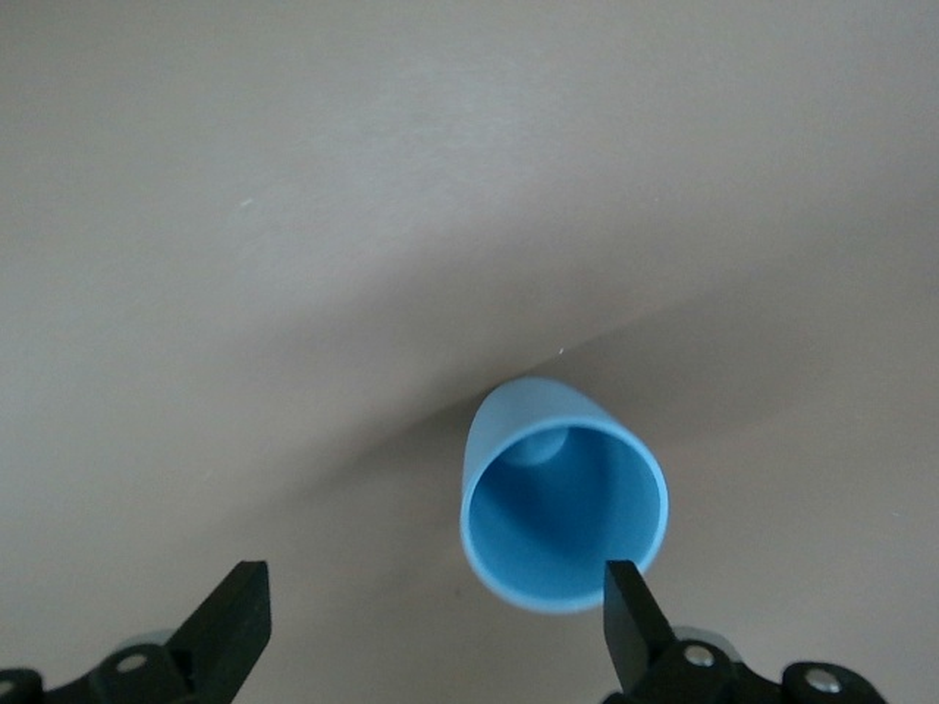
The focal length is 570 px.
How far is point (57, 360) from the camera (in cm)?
29.8
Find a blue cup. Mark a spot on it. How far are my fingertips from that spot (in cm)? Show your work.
Where the fingertips would meet: pixel (438, 573), depth ≈ 16.4 cm
Blue cup: pixel (565, 495), depth ≈ 29.6 cm
Ahead = object depth - fingertip depth = 29.6 - 16.4 = 13.2 cm
Right of the fingertips ≈ 5.8 cm
Down from the fingertips ≈ 0.9 cm
Distance = √(ahead² + right² + down²) = √(13.2² + 5.8² + 0.9²) = 14.4 cm
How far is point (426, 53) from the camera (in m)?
0.275
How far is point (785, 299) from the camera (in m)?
0.314
